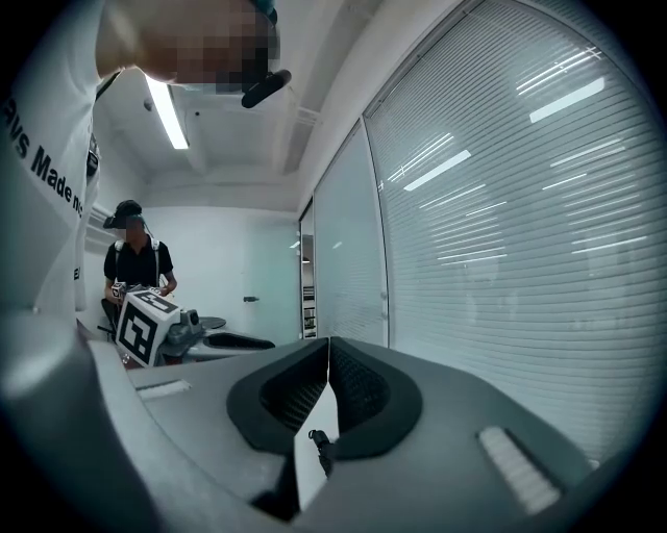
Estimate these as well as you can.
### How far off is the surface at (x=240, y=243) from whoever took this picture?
2.35 meters

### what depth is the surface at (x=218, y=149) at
1.97 meters

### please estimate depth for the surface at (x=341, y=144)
1.18 meters

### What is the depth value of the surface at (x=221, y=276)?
2.18 meters

